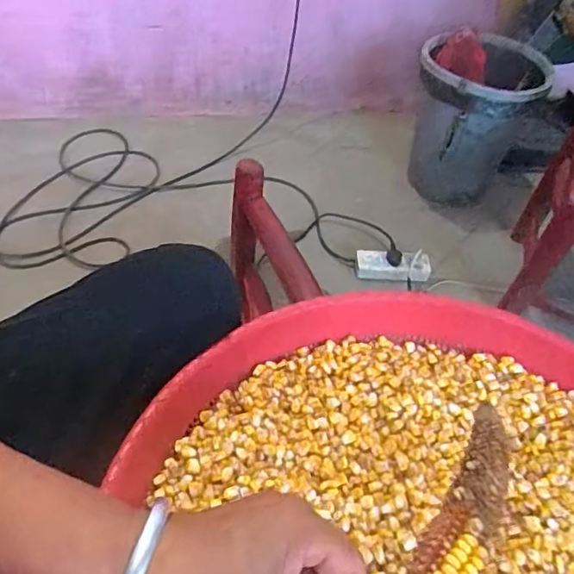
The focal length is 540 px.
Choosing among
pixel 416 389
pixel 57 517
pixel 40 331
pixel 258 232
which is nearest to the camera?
pixel 57 517

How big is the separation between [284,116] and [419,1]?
442 millimetres

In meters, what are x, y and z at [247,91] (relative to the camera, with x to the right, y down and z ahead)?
(-0.102, -0.508, 1.409)

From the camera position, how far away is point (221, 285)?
467 mm

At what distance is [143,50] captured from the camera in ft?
4.332

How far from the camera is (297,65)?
141.3 cm

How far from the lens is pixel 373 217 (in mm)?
1335

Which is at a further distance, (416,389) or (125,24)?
(125,24)

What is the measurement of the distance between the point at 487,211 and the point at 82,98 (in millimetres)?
1040

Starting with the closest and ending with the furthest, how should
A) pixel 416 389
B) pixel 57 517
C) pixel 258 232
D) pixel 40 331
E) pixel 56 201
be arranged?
pixel 57 517 < pixel 40 331 < pixel 416 389 < pixel 258 232 < pixel 56 201

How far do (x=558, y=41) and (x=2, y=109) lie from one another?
139.2 cm

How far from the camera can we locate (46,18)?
48.62 inches

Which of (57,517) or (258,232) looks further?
(258,232)

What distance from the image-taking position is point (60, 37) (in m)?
1.263

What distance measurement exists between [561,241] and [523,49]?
1.812 feet

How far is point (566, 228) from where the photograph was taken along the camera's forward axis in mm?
895

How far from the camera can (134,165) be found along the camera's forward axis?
129.1 cm

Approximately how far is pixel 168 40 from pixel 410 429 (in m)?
1.189

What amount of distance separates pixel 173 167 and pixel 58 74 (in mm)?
356

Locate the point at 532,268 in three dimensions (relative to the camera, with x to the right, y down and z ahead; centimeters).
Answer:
(43.3, -3.3, 95.6)

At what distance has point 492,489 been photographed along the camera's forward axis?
29.8 cm

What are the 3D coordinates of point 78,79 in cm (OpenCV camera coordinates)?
(-51.3, -51.1, 133.4)

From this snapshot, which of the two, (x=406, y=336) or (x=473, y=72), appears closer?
(x=406, y=336)
